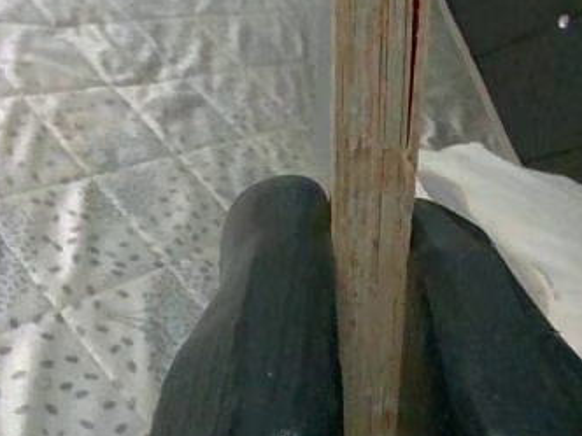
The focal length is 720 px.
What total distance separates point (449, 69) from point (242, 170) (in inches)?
21.04

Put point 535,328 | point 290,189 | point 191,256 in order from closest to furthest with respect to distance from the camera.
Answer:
point 535,328, point 290,189, point 191,256

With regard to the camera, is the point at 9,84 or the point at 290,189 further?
the point at 9,84

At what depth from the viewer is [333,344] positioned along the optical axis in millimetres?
69

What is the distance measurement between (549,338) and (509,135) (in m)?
1.002

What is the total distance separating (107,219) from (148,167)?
79mm

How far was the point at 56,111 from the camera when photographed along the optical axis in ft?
1.973

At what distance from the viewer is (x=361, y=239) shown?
0.266 feet

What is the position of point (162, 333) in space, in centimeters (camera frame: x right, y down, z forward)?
(-8.9, 8.0, 50.5)

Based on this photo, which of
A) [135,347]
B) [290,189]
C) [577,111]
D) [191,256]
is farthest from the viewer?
[577,111]

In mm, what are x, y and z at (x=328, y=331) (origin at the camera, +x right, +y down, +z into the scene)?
(4, 11, 70)

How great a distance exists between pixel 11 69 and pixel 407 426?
0.605 metres

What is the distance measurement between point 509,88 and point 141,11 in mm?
563

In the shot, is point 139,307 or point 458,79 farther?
point 458,79

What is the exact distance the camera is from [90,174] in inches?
22.52

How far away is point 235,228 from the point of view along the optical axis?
0.311 ft

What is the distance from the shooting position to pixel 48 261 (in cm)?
49.6

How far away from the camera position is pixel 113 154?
0.599 m

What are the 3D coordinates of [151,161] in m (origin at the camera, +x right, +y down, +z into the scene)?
(-0.120, -0.049, 0.618)

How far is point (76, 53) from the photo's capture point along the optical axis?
0.665 meters

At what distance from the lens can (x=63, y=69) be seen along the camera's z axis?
25.28 inches

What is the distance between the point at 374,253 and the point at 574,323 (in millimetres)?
465

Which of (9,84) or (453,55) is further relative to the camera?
(453,55)
